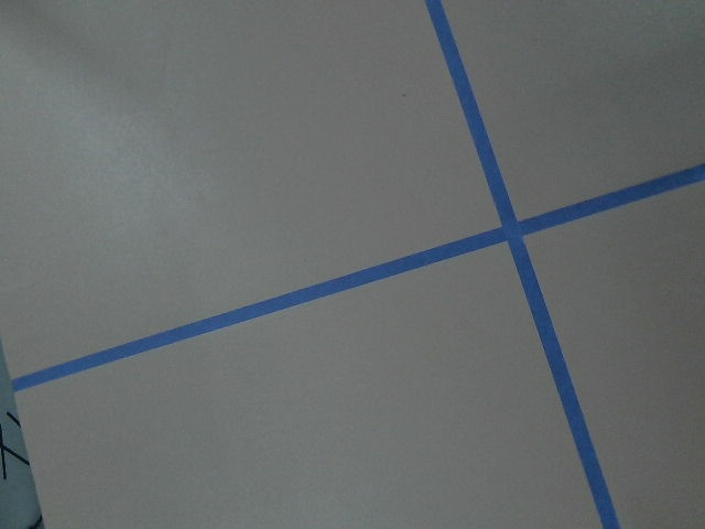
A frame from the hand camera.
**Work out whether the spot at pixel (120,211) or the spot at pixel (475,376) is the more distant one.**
spot at pixel (120,211)

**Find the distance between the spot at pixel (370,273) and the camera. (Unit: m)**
0.351

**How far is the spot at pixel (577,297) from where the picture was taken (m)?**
0.327

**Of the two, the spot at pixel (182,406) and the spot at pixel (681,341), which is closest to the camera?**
spot at pixel (681,341)

